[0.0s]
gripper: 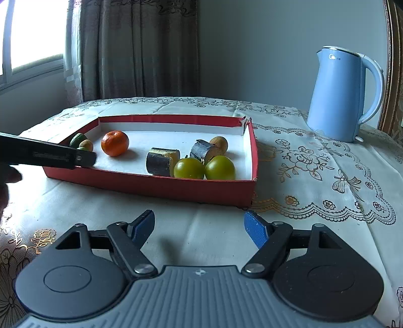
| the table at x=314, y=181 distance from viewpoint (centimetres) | 22.7 |
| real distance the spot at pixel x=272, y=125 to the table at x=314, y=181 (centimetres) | 21.8 |
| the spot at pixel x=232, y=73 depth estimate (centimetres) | 110.8 |
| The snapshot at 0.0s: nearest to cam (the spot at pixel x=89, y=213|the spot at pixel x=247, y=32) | spot at pixel x=89, y=213 |
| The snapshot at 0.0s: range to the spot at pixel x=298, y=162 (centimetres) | 26.7 |
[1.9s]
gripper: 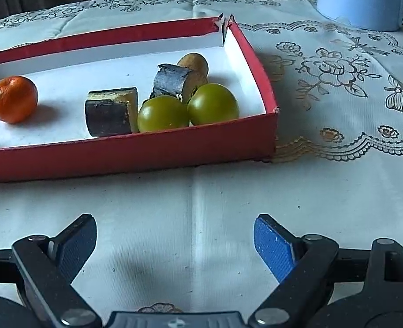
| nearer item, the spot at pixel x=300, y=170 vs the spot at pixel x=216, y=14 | spot at pixel x=300, y=170 |
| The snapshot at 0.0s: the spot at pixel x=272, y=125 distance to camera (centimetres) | 41.0 |
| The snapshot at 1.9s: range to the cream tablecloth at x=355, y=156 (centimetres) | 21.4 |
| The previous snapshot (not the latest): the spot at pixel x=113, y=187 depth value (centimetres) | 20.1 |
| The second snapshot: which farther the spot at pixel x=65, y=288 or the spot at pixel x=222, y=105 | spot at pixel x=222, y=105 |
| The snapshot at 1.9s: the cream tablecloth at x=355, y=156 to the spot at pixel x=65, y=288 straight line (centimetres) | 20.5 |
